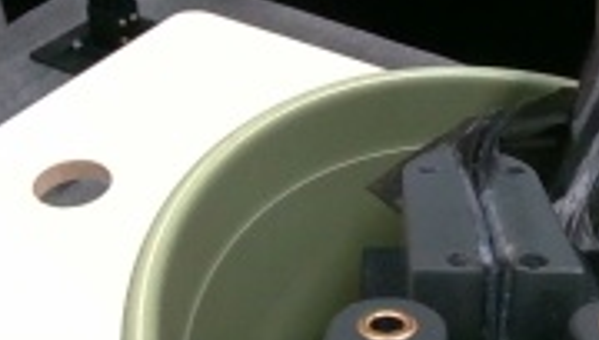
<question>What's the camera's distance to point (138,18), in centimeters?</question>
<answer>Measured from the camera, point (138,18) is 184.2 cm away.</answer>
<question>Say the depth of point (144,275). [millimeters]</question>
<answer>Looking through the camera, point (144,275) is about 184 mm away.</answer>
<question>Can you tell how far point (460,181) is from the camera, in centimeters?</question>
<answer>Measured from the camera, point (460,181) is 10.3 cm away.</answer>
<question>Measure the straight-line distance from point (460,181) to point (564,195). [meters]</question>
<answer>The distance from point (460,181) to point (564,195) is 0.057 m.</answer>
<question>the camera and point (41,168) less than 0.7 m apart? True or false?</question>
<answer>True.</answer>
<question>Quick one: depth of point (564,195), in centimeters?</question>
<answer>Point (564,195) has a depth from the camera of 14.9 cm.</answer>
